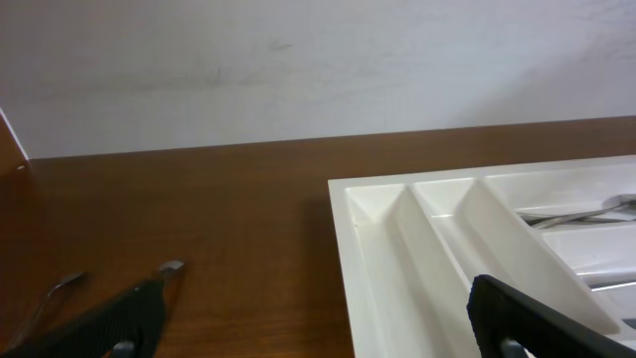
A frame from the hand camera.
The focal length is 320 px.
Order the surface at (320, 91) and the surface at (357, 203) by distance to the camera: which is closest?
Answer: The surface at (357, 203).
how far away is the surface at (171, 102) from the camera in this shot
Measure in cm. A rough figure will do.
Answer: Approximately 57 centimetres.
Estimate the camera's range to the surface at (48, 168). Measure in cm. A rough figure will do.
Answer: Approximately 56 centimetres.
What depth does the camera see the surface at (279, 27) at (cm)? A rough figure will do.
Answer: Approximately 52 centimetres.
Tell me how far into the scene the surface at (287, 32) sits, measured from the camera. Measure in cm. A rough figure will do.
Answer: Approximately 52 centimetres.
